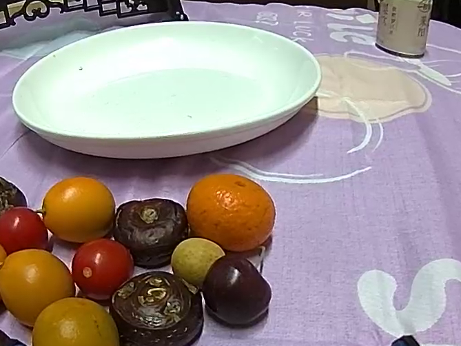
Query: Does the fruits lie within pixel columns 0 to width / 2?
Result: yes
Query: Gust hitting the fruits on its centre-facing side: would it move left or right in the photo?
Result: left
